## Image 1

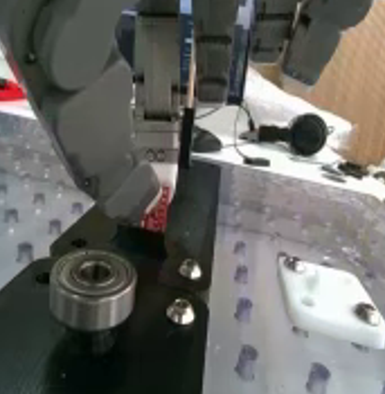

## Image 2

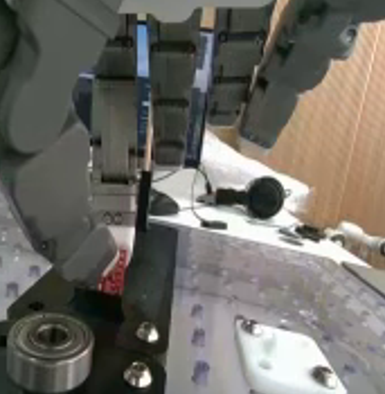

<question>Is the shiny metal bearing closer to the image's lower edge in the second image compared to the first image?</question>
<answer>yes</answer>
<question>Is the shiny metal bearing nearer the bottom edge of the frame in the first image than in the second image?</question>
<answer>no</answer>
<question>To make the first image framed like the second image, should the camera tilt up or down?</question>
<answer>up</answer>
